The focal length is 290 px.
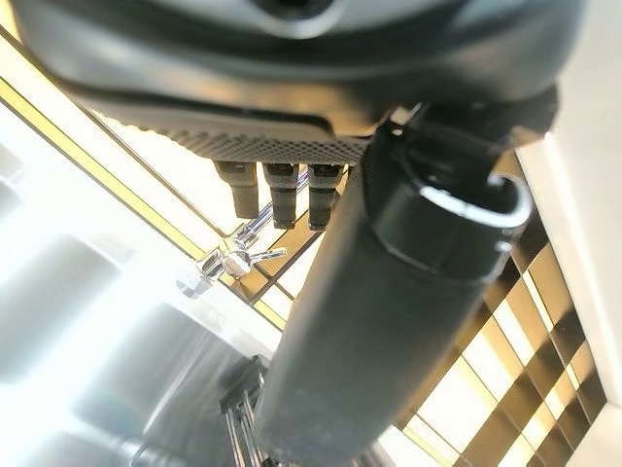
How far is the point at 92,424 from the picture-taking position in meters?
0.397

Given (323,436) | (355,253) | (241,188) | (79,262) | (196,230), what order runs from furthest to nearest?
(196,230) > (79,262) > (241,188) > (323,436) > (355,253)

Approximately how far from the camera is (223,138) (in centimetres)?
7.2

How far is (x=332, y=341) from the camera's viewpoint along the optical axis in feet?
0.215

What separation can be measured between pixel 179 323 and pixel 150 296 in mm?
55

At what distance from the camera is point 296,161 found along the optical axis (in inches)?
3.31

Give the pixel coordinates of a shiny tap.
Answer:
[233, 260]

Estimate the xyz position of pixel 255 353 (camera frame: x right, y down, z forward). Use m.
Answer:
(-0.112, 0.174, 0.486)

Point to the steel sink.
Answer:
[117, 388]

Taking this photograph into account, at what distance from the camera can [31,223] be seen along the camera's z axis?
0.318 m

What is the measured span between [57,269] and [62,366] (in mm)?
126

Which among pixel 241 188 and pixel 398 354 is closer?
pixel 398 354

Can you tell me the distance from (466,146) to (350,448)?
8.1 centimetres

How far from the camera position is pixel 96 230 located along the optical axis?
0.349 m

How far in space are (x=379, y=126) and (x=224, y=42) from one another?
0.033 metres

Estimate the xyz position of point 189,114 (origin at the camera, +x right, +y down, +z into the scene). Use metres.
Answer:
(-0.028, -0.028, 0.063)

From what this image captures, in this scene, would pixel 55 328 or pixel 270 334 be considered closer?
pixel 55 328

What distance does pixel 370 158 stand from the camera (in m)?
0.061

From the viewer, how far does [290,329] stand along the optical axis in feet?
0.247
